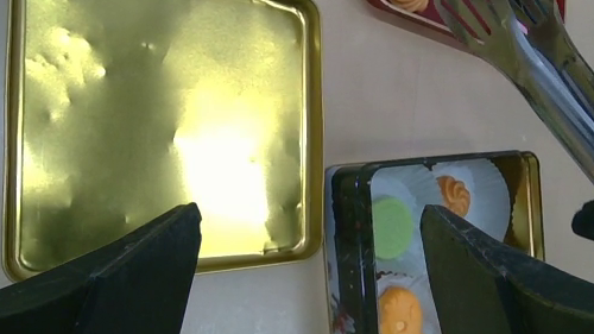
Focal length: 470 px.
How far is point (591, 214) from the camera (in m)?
0.24
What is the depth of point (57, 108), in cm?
23.7
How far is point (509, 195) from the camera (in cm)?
37.7
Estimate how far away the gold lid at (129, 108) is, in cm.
26.3
